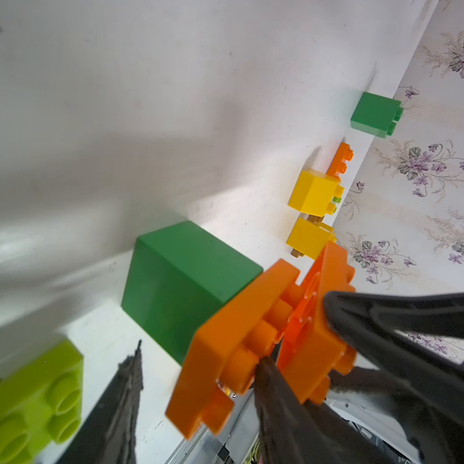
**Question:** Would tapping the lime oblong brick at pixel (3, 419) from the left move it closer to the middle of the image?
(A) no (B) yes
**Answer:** B

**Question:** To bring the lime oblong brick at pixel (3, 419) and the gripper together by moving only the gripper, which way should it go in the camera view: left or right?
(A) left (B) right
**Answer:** A

